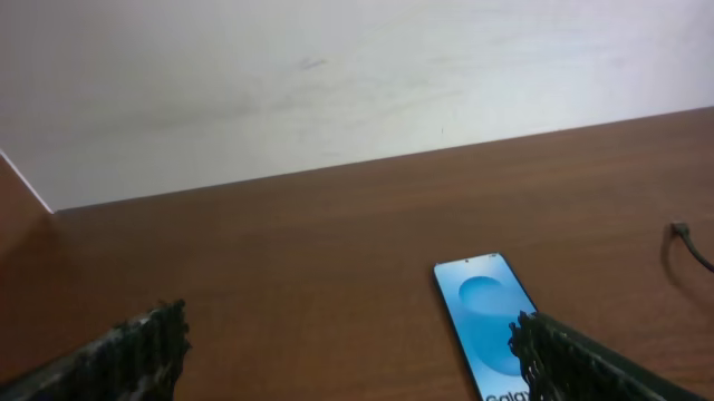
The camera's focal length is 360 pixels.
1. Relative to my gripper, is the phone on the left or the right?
right
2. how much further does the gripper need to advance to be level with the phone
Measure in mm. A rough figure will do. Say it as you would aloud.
one hundred ninety-three millimetres
